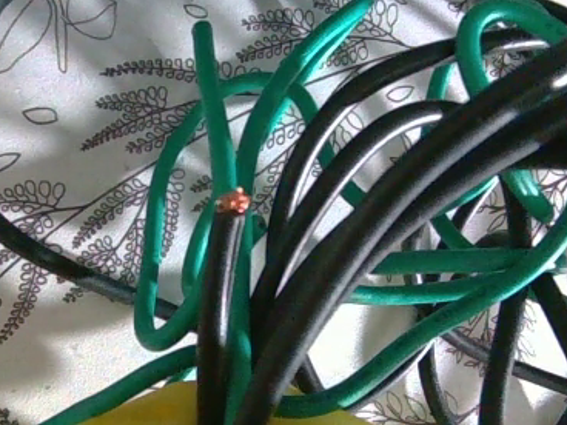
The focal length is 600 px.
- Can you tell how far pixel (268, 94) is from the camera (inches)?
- Roughly 3.4 in.
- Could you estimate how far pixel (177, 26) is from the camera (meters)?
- It's roughly 0.107 m from the lens.
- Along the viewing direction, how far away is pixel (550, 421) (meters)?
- 0.131 m or so.
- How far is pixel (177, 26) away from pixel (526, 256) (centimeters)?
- Roughly 6.9 cm in a straight line.
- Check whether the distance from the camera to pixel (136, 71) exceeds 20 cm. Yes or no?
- no
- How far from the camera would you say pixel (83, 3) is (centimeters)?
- I'd say 10.1 cm.
